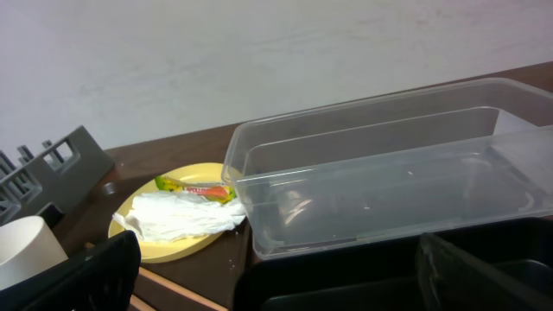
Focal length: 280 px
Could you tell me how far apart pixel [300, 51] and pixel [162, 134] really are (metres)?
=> approx. 0.359 metres
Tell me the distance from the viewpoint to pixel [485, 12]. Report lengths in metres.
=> approx. 0.517 metres
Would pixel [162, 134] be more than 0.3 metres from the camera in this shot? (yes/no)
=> yes
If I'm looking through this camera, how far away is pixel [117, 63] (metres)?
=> approx. 0.559 metres
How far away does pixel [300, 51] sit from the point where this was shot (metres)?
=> approx. 0.555 metres
